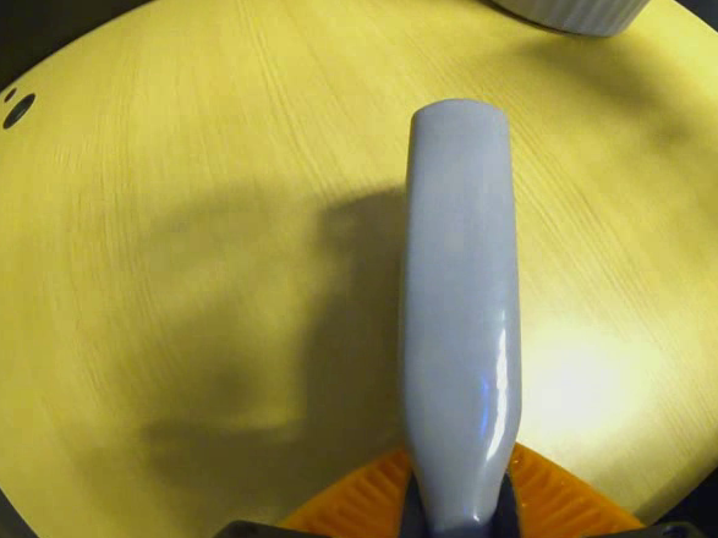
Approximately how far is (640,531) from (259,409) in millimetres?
159

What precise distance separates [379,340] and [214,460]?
11.0 centimetres

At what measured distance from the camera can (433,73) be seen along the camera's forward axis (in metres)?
0.218

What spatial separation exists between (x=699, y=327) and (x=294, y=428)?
22.4 centimetres

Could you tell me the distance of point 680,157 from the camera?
0.185 m

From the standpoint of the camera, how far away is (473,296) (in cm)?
10.2

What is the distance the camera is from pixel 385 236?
0.187 m

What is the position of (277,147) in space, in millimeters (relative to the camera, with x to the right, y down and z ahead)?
(-50, -77, 212)

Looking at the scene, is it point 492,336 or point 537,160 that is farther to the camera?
point 537,160

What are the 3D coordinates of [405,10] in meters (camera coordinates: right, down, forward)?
(0.020, -0.229, 0.243)

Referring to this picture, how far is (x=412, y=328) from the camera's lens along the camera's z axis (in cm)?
10.5

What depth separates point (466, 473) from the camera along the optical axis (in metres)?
0.090

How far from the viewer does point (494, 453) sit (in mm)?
91

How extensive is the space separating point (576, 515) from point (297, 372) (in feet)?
0.430

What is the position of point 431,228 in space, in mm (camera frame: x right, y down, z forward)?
(21, -14, 113)

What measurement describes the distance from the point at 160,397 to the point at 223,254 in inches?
3.55

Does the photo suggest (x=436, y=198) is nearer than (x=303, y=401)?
Yes

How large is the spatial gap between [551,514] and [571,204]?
17.0cm

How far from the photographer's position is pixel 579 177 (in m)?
0.187

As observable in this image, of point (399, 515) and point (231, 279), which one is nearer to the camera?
point (399, 515)

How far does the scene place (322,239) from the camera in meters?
0.190
